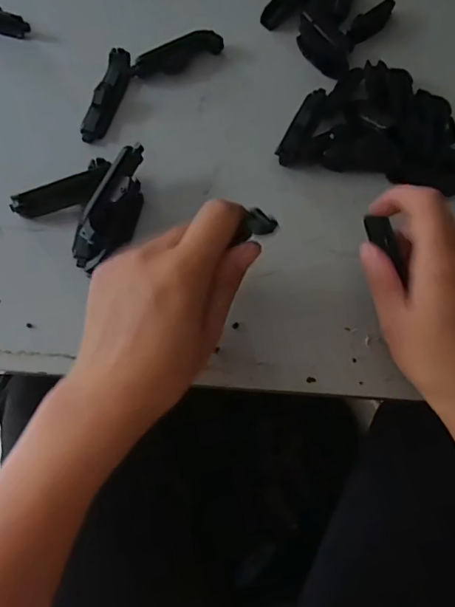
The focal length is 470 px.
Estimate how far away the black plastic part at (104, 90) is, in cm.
34.7
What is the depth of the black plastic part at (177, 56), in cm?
35.4
